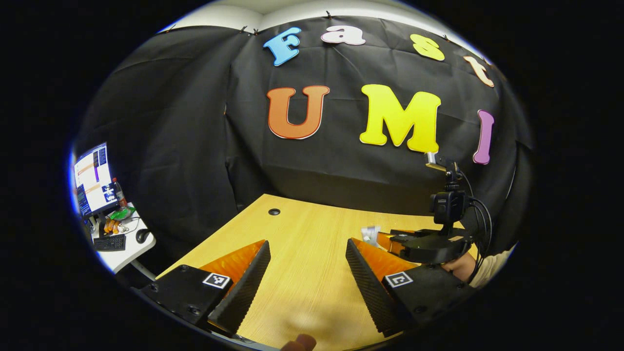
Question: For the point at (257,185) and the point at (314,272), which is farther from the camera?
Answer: The point at (257,185).

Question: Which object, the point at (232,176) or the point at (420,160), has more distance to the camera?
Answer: The point at (232,176).

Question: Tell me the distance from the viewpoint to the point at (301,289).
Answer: 283 mm.

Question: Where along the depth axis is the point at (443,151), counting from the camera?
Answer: 479 mm.

